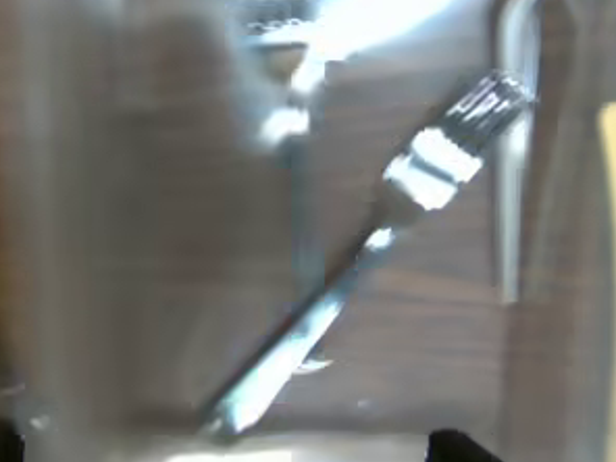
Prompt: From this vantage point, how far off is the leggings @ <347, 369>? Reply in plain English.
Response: No leggings in view, so I can't say.

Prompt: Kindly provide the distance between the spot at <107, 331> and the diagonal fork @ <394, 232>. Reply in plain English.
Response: The distance is about 5.1 inches.

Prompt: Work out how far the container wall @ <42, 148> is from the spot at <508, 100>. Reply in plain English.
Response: Just about 7.4 inches.

